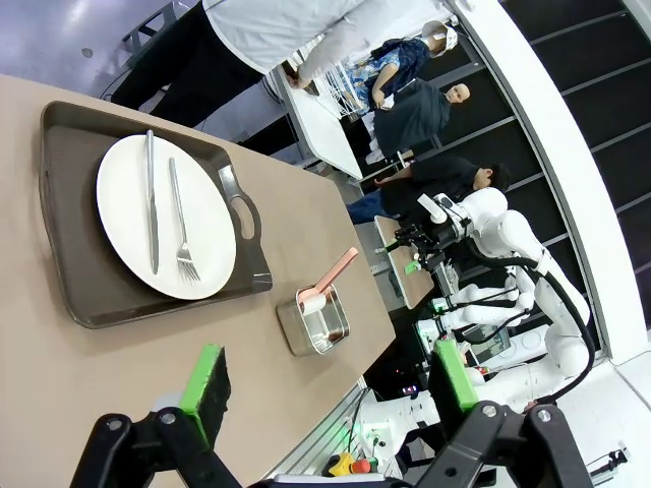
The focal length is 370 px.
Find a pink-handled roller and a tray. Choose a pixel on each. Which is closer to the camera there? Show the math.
Pink-handled roller: at (351, 253), depth ≈ 67.2 cm
Tray: at (105, 295), depth ≈ 36.1 cm
Depths: 36.1 < 67.2
Closer to the camera: tray
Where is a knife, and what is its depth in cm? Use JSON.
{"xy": [150, 134], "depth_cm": 48.2}
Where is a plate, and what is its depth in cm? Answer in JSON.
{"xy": [123, 207], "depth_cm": 41.6}
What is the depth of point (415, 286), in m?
2.396
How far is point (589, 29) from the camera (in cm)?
304.5
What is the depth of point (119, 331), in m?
0.363
